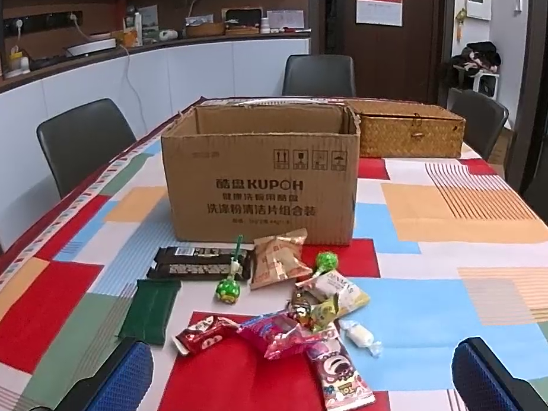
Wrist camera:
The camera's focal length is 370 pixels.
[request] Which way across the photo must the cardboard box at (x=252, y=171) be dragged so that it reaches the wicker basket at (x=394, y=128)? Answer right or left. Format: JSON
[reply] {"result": "right"}
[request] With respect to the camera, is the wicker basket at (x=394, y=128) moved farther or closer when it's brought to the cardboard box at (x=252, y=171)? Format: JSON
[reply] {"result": "closer"}
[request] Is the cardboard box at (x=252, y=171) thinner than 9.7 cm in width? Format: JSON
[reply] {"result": false}
